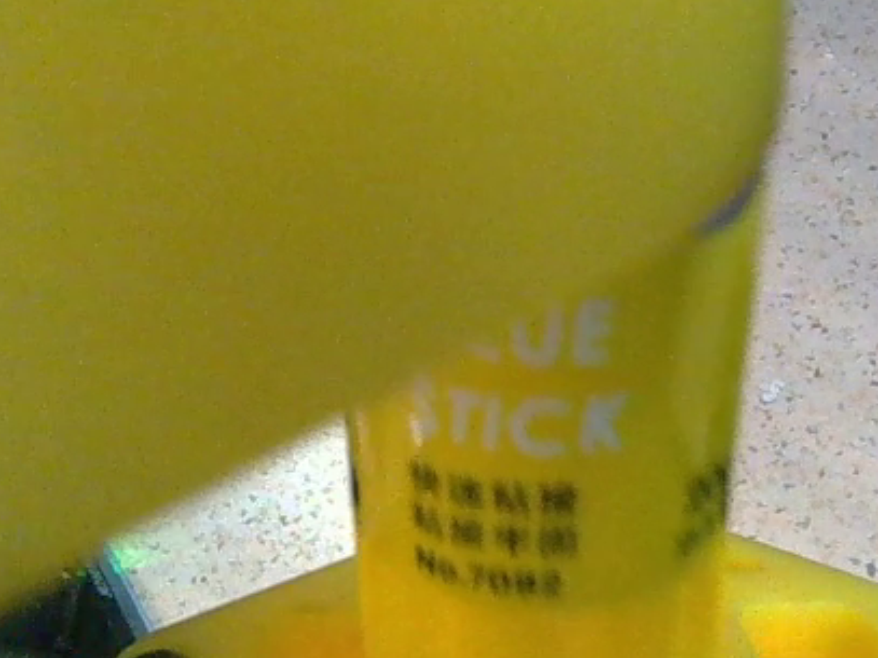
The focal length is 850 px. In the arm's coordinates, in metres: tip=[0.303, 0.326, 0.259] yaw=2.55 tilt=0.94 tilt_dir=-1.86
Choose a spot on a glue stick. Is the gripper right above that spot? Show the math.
Glue stick: at (553, 477)
Going straight down, the gripper lands at: (830, 606)
Gap right in the image ≈ 0.020 m (measured in the arm's xy plane; from this camera angle, the point appears left of the landing spot)
Gap up in the image ≈ 0.000 m
Image right, in the arm's axes = (cos(yaw), sin(yaw)) = (cos(2.55), sin(2.55)) = (-0.830, 0.558)
Image up, in the arm's axes = (-sin(yaw), cos(yaw)) = (-0.558, -0.830)
Move = gap right × image right + gap up × image up = 0.020 × (-0.830, 0.558) + 0.000 × (-0.558, -0.830) = (-0.017, 0.011) m
New position = tip + move = (0.303, 0.326) + (-0.017, 0.011) = (0.286, 0.337) m
Length of the move = √((-0.017)² + 0.011²) = 0.02025 m
Lined up (within 0.02 m)? 0.02025 ≥ 0.02, so no
